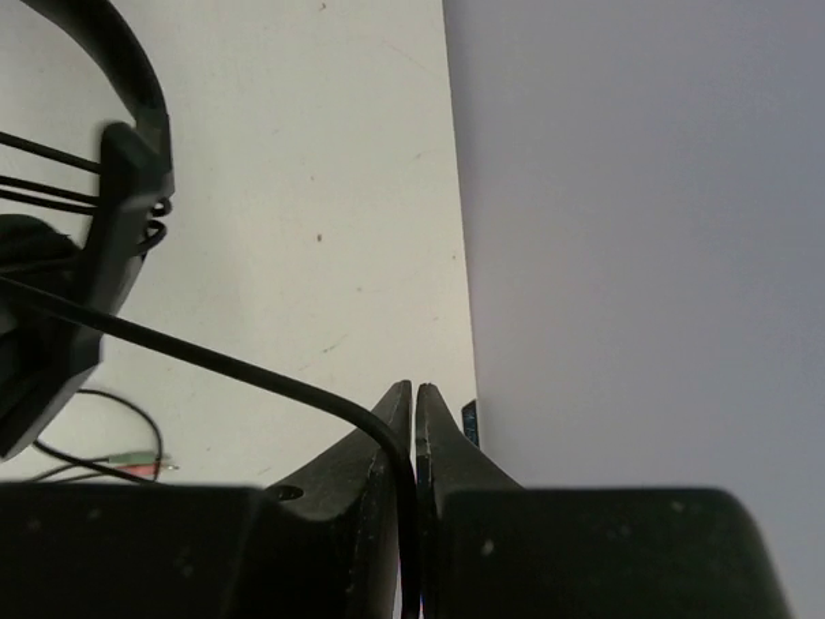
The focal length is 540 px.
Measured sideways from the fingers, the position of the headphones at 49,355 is 10.3 centimeters left.
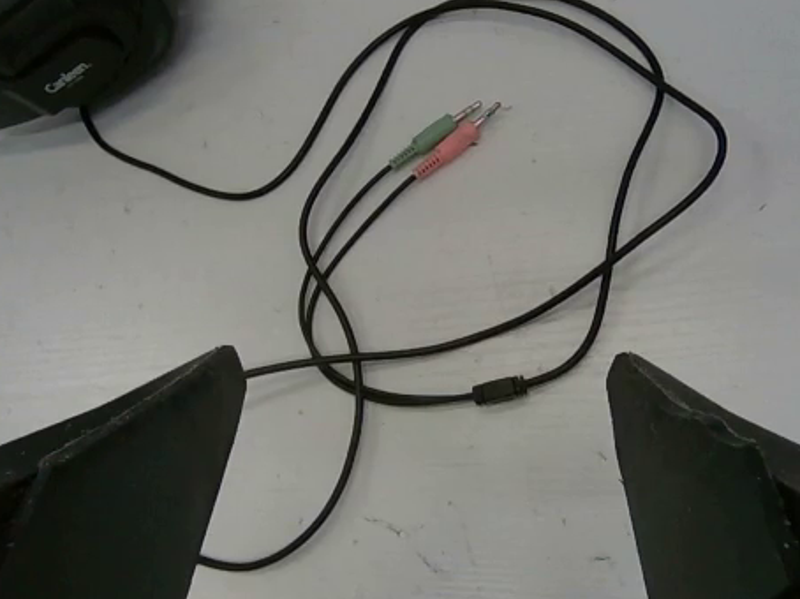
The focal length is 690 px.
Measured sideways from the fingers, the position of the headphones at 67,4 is 15.3 centimeters left.
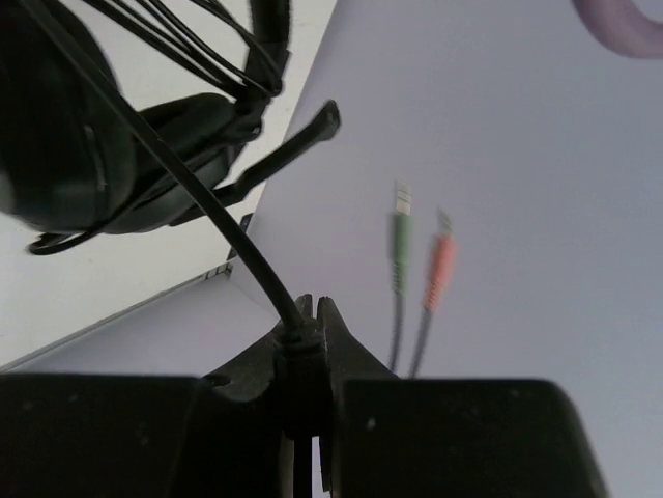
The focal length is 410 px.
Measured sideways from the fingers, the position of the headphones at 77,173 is 9.2 centimeters left.
